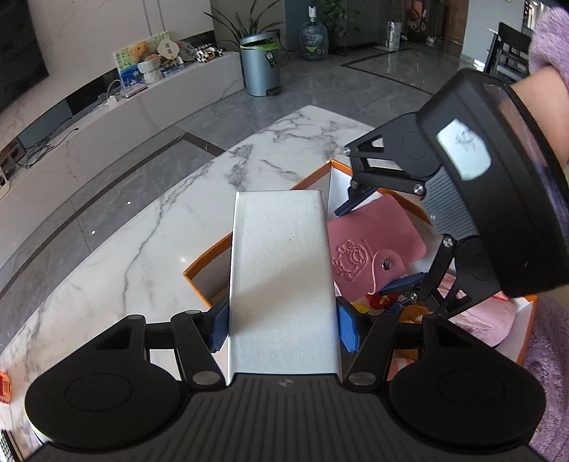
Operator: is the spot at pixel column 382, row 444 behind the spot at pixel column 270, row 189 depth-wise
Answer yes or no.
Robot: No.
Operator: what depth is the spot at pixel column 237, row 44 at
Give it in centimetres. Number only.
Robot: 144.3
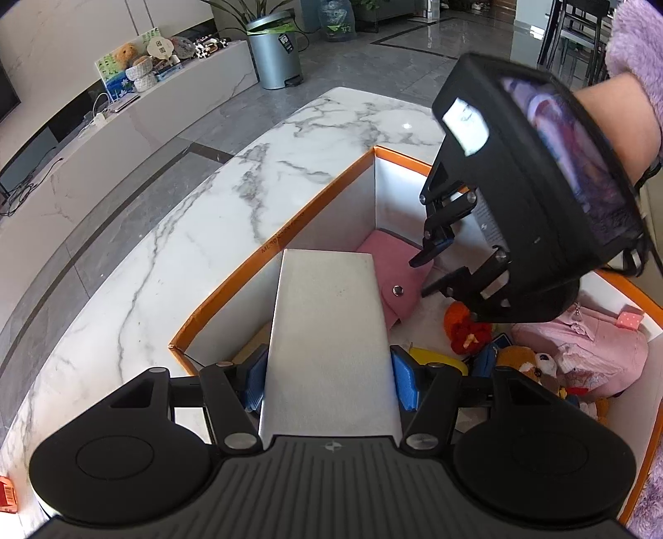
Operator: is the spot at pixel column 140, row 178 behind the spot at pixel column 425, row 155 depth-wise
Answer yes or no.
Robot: Yes.
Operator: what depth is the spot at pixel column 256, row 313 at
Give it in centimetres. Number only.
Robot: 20.5
